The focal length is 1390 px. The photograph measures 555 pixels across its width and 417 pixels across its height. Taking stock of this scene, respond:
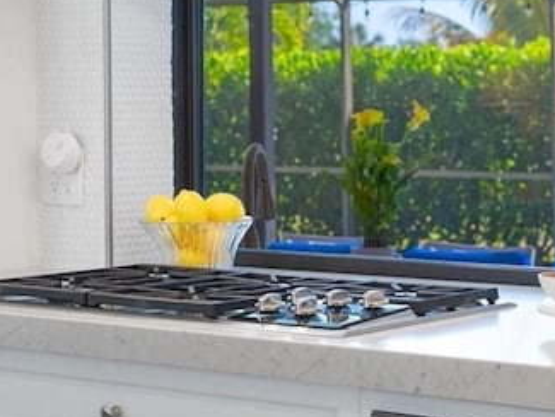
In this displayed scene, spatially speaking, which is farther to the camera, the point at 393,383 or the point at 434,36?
the point at 434,36

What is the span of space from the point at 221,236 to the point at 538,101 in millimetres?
4025

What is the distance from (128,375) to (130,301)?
0.15m

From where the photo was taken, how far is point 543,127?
662cm

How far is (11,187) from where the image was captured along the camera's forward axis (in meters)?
3.17

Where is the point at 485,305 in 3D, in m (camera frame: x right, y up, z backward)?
(0.36, -0.17, -2.38)

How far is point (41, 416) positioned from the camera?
2.37m

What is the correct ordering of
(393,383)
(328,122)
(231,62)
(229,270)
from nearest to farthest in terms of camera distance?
(393,383) < (229,270) < (231,62) < (328,122)

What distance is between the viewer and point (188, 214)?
2853 millimetres

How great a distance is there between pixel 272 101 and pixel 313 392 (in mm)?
2039

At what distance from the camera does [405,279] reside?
2932 millimetres

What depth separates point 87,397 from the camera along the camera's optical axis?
2302 millimetres

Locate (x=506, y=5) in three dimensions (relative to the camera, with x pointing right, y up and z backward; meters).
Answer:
(1.14, 1.01, -6.88)

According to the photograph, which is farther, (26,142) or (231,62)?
(231,62)

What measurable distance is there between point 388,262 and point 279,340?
0.98 meters

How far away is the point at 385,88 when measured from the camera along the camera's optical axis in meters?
6.75

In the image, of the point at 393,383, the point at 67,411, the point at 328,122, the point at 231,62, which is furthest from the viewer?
the point at 328,122

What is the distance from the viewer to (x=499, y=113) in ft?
21.9

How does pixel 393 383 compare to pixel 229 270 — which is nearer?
pixel 393 383

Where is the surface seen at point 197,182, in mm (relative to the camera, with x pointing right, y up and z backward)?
(-191, 63, -3321)

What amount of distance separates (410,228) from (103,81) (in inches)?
125

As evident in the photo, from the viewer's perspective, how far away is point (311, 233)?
4.46 meters

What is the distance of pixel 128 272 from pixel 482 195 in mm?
3639
